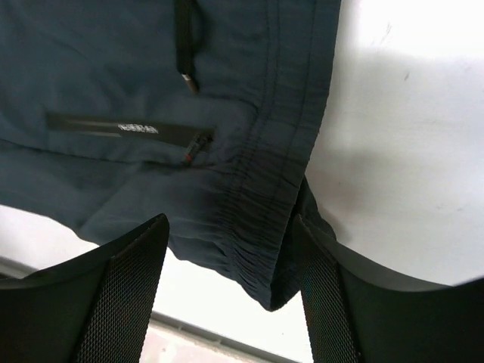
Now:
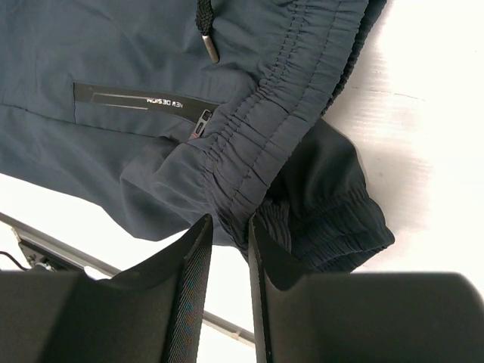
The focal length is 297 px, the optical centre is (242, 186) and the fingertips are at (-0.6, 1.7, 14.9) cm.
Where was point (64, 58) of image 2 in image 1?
[35, 87]
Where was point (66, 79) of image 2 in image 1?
[39, 109]
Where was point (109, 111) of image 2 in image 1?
[81, 139]
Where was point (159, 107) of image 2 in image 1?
[134, 134]
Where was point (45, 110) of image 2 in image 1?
[18, 139]
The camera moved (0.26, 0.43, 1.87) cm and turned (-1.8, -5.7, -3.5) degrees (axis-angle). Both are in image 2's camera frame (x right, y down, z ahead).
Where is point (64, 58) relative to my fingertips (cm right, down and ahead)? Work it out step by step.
Same point in image 1: (35, 87)
Lens distortion: small
Without the rotation = (35, 87) rotated by (1.8, 5.7, 3.5) degrees = (80, 72)
Disparity in x = 80 - 64 = 16 px
Pixels from centre = 80 - 242 = -162 px
Depth = (focal length · move right - pixels from centre · move ahead) / disparity = (297 · 0.26 - (-162) · 1.87) / 16 = (77.22 - (-302.94)) / 16 = 380.16 / 16 = 23.8 cm
Right of the camera ≈ -14.4 cm
Down from the camera ≈ -10.4 cm
From the fingertips = (right, down, depth) - fingertips = (-14.4, -10.4, 23.8) - (-0.6, 1.7, 14.9) = (-13.8, -12.1, 8.9) cm
Between the fingers? no
